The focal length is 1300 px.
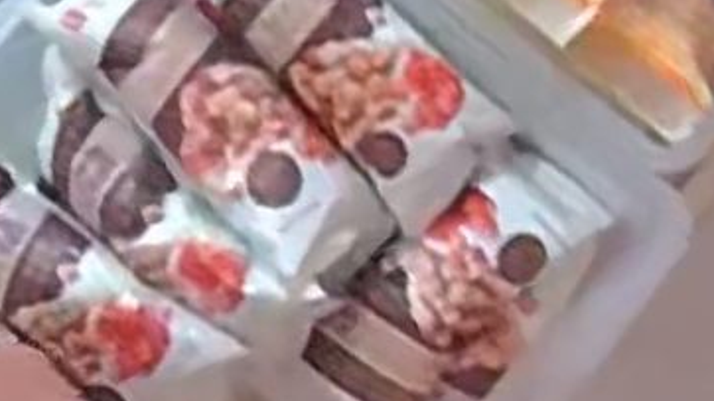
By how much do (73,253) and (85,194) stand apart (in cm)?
2.6

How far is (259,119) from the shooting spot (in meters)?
0.545

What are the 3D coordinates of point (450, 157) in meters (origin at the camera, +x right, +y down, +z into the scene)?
(0.041, -0.019, 0.564)

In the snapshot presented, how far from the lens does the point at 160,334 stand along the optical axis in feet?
1.846

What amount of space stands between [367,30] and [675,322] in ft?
3.102

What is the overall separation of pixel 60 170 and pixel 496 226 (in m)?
0.195

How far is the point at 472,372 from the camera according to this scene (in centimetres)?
60.3

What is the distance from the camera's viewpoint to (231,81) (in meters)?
0.544

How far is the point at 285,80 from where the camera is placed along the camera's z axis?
55.2 cm

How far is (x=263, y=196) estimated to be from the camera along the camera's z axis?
1.808ft

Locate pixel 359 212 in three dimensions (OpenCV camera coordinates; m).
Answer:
(0.001, 0.005, 0.565)

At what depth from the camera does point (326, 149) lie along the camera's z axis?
0.562 meters

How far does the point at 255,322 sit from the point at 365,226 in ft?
0.208

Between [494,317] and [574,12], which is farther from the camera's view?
[494,317]

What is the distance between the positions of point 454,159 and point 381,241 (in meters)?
0.051

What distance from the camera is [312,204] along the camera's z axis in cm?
54.1

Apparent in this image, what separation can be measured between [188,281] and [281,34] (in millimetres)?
113

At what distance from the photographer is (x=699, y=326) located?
1.402 m

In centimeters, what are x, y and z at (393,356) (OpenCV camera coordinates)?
(1.6, 6.9, 58.0)
